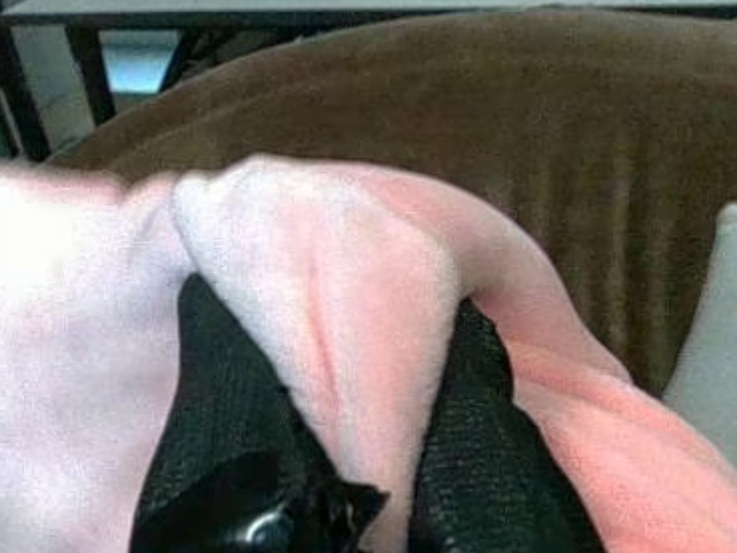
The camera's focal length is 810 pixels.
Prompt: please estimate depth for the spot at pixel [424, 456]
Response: 6.3 cm

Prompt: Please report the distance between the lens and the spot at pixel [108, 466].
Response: 10.2 cm

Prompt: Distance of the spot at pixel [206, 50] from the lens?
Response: 101.1 cm

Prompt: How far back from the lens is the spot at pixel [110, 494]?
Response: 10.1 cm

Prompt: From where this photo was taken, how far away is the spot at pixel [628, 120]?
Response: 55.8 cm

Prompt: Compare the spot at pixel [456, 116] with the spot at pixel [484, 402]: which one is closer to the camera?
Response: the spot at pixel [484, 402]

